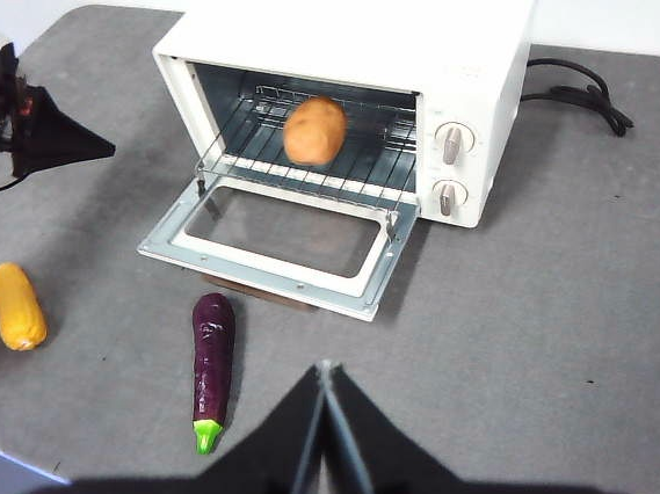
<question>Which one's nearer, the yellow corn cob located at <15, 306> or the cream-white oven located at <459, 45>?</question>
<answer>The cream-white oven.</answer>
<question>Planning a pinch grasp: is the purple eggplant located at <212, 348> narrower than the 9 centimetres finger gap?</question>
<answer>Yep.</answer>
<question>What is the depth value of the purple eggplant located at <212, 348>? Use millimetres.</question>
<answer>538 millimetres.</answer>
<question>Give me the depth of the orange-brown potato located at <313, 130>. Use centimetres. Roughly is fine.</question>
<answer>56 centimetres.</answer>
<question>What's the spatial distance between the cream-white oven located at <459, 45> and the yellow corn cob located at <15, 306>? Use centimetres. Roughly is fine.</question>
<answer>55 centimetres.</answer>
